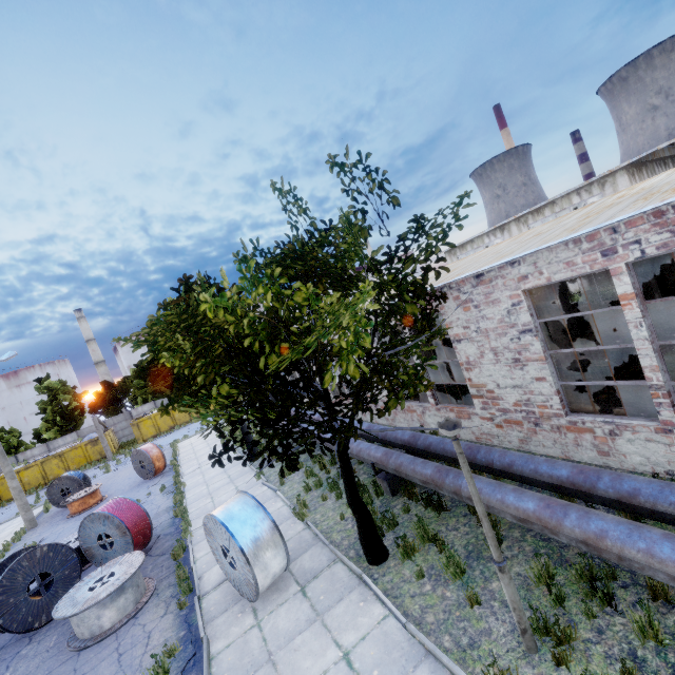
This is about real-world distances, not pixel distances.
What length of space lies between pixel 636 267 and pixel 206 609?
58.8 feet

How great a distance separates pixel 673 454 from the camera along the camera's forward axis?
6352 mm

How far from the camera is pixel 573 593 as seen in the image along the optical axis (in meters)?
5.11

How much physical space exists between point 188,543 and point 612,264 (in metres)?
13.4

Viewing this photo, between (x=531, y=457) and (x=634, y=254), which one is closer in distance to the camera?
(x=634, y=254)

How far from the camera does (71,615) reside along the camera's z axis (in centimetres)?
788

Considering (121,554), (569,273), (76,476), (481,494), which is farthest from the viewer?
(76,476)

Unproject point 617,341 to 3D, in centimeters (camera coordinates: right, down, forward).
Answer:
(1189, 16, 1433)

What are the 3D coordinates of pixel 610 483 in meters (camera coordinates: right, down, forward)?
(4.26, 2.28, 5.27)

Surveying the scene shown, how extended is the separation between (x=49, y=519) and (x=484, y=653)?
26.0 meters

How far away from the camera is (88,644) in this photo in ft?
26.1

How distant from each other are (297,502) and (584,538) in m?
7.59

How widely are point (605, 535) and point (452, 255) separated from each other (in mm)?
34867

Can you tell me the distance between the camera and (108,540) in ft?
36.0

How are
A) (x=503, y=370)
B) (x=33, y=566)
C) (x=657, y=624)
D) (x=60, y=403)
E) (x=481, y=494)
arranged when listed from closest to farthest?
(x=657, y=624), (x=481, y=494), (x=503, y=370), (x=33, y=566), (x=60, y=403)

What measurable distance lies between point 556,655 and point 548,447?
499cm

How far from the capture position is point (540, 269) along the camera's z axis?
23.7 ft

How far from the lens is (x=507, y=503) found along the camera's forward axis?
5754mm

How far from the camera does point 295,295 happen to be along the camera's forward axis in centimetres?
439

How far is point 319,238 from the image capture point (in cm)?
632

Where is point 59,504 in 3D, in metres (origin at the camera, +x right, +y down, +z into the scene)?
(-17.50, 10.53, 21.25)

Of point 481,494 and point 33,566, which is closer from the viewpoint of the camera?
point 481,494
